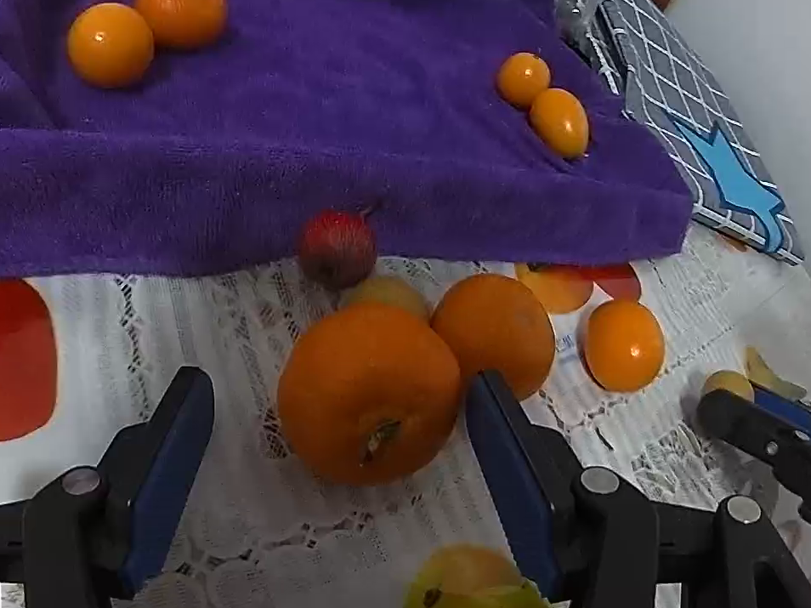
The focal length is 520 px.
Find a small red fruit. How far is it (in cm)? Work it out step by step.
Pixel: (337, 251)
Endpoints: (298, 245), (377, 255)
Size in pixels = √((377 − 298)² + (255 − 245)²) = 80 px
Actual size ≈ 2.3 cm
Depth = focal length × actual size ÷ size in pixels = 520 × 2.3 ÷ 80 = 14.9 cm
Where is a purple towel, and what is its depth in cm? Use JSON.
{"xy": [346, 86], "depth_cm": 23.8}
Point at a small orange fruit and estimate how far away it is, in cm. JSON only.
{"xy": [110, 44], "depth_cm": 16.4}
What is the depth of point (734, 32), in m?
0.498
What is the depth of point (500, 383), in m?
0.105
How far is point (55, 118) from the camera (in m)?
0.157
